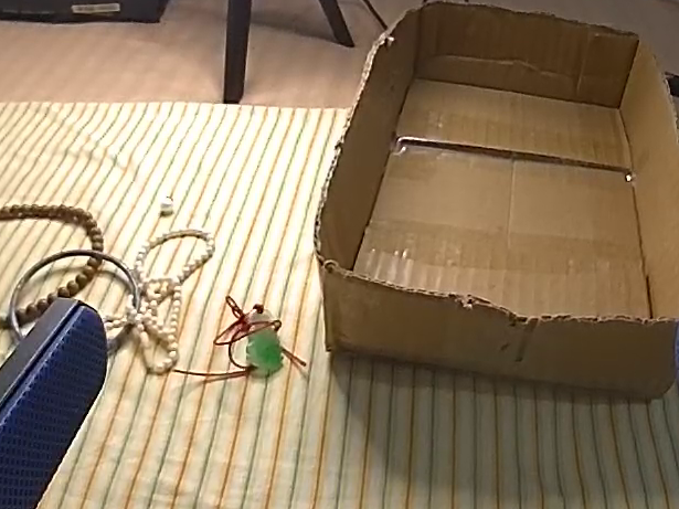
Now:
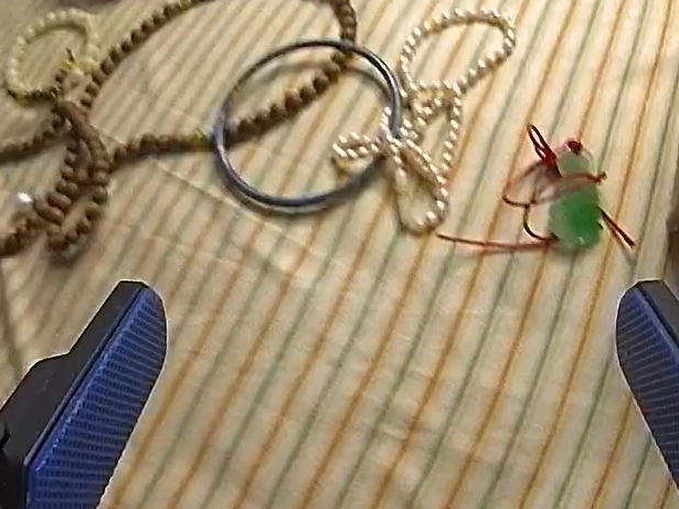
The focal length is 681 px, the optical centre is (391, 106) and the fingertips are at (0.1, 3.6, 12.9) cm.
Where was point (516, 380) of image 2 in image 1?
[239, 457]
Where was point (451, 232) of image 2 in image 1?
[182, 368]
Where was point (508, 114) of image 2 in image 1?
[213, 293]
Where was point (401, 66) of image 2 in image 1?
[136, 267]
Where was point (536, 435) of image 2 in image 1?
[260, 489]
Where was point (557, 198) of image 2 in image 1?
[250, 342]
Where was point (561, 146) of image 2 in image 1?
[250, 309]
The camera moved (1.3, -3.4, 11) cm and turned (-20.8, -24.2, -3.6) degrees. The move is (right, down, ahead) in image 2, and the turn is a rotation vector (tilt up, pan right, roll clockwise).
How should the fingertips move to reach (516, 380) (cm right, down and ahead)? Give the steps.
Match in image 1: (239, 457)
Lens distortion: too large to triangulate
Depth ≈ 18.1 cm
Right of the camera ≈ 3.6 cm
Down from the camera ≈ 7.8 cm
From the fingertips = (right, down, depth) - fingertips = (3.6, 7.8, 18.1) - (0.1, 3.6, 12.9) = (3.5, 4.2, 5.2) cm
Would the fingertips close on that exact spot? no
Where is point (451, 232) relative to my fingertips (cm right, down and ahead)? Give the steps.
Match in image 1: (182, 368)
Lens distortion: too large to triangulate
Depth ≈ 21.3 cm
Right of the camera = (x - centre x) × depth / focal length = (451 - 391) × 21.3 / 681 = 1.9 cm
Down from the camera = (y - centre y) × depth / focal length = (232 - 106) × 21.3 / 681 = 3.9 cm
From the fingertips = (right, down, depth) - fingertips = (1.9, 3.9, 21.3) - (0.1, 3.6, 12.9) = (1.8, 0.3, 8.4) cm
Would the fingertips close on that exact spot? no
